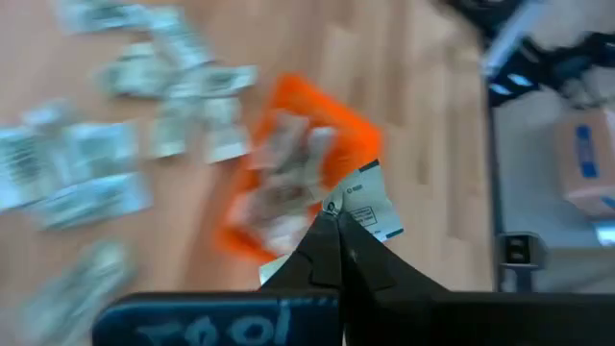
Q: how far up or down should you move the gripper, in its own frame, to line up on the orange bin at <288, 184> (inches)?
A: Down by 1.9 inches
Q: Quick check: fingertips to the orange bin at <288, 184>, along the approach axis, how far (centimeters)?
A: 16.5 centimeters
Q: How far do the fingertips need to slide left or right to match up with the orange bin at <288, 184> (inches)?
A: Left by 1.2 inches
